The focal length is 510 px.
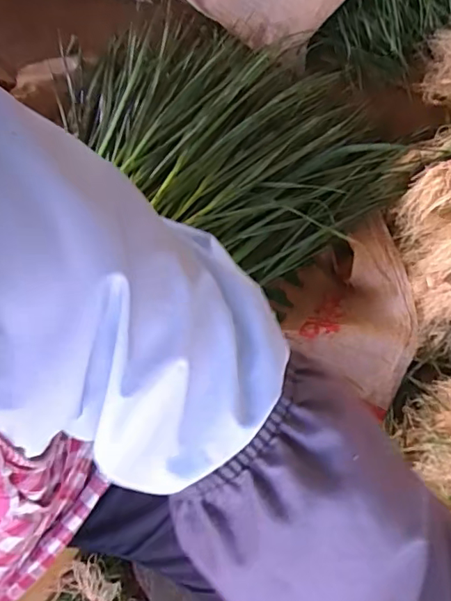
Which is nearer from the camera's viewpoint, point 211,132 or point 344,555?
point 344,555

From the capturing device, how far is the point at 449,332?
776mm

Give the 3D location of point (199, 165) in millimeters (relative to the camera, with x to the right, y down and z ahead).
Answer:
(-40, -207, 764)

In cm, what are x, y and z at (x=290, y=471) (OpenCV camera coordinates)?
(2.5, 6.7, 20.9)

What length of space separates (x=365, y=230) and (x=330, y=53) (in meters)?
0.445

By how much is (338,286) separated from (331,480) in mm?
721

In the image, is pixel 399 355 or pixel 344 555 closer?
pixel 344 555

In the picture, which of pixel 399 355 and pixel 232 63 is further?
pixel 232 63

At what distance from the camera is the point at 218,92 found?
0.805 m

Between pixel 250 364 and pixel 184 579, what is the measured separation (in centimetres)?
29.8

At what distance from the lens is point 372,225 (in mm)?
880

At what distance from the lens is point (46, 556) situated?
403 mm

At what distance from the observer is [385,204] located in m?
0.880

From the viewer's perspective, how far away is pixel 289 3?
99.9 centimetres

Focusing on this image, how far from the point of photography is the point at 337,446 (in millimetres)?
215

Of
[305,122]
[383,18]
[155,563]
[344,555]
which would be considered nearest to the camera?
[344,555]

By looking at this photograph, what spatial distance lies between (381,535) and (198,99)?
728mm

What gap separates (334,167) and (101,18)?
0.668m

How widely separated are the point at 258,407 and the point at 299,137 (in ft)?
2.376

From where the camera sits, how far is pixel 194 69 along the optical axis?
2.873ft

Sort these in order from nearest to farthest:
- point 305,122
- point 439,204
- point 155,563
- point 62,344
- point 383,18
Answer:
point 62,344
point 155,563
point 439,204
point 305,122
point 383,18

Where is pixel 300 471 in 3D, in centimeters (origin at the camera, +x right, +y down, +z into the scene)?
(2.9, 6.7, 21.0)

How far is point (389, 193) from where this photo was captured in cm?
87.8
